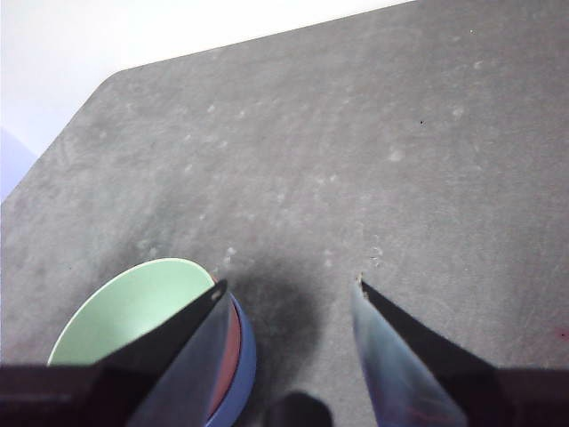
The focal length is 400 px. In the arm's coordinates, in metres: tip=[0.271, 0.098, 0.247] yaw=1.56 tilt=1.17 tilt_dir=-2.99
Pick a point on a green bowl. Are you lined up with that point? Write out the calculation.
Green bowl: at (133, 306)
Where the gripper would land, going straight down: below the picture
Gap right in the picture: about -0.210 m
Gap up in the picture: about 0.128 m
Picture right, in the arm's axes = (cos(yaw), sin(yaw)) = (cos(1.56), sin(1.56)) = (0.011, 1.000)
Picture up, in the arm's axes = (-sin(yaw), cos(yaw)) = (-1.000, 0.011)
Move = gap right * picture right + gap up * picture up = -0.210 * (0.011, 1.000) + 0.128 * (-1.000, 0.011) = (-0.130, -0.209) m
Target = tip + move = (0.271, 0.098) + (-0.130, -0.209) = (0.141, -0.111) m
Distance to move = sqrt((-0.130)^2 + (-0.209)^2) = 0.246 m
Lined up (within 0.02 m)? 0.246 >= 0.02, so no
